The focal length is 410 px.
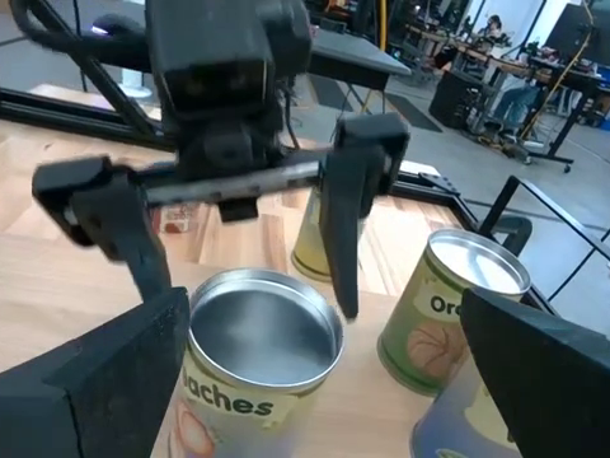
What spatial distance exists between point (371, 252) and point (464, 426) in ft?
1.048

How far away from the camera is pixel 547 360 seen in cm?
7.7

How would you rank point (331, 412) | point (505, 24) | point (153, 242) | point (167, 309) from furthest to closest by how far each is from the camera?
1. point (505, 24)
2. point (331, 412)
3. point (153, 242)
4. point (167, 309)

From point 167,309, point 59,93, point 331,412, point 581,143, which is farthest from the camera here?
point 581,143

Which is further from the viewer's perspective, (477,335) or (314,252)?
(314,252)

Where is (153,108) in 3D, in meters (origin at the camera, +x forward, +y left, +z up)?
(0.733, 0.274, 0.217)

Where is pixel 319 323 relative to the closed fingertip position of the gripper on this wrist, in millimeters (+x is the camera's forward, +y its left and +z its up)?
(76, 1, -24)

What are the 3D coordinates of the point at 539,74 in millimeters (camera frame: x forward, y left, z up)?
(3561, -2013, 1328)

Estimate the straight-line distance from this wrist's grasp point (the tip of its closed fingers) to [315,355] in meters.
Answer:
0.075

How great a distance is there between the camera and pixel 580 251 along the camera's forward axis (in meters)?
2.637

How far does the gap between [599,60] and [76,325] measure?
4.325 metres

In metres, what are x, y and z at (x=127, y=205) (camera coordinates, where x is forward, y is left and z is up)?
(0.184, 0.081, 0.011)

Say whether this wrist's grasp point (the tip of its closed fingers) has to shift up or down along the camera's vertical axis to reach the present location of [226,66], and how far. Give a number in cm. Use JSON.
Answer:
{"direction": "up", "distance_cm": 8.4}

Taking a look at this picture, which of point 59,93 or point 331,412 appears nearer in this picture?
point 331,412

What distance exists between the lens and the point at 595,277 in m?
2.384

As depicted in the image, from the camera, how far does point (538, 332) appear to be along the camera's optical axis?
7.9 cm

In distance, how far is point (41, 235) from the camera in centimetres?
38.8

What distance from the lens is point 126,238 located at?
18.4cm

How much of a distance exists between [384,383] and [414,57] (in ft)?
17.017

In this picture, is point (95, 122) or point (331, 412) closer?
point (331, 412)

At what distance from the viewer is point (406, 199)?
2.240 feet

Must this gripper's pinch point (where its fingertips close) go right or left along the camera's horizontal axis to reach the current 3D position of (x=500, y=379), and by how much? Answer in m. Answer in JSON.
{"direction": "right", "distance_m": 0.035}

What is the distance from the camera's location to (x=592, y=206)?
323.6 centimetres

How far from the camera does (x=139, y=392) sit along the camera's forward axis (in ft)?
0.250

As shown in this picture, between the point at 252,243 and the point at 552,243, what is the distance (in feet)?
8.911

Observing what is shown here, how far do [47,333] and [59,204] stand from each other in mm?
115

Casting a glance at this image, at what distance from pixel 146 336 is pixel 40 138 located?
0.595 meters
